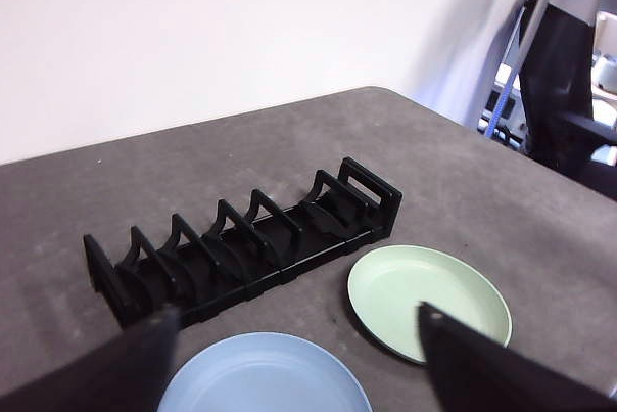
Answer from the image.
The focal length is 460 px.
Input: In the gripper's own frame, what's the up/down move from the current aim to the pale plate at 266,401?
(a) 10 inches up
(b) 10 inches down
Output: b
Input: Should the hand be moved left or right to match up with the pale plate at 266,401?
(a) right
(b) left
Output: b
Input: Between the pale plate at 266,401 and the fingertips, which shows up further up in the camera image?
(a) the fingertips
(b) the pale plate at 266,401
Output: a
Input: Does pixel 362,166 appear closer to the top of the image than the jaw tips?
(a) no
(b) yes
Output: b
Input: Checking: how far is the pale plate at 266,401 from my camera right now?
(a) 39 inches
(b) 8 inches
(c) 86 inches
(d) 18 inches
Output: d
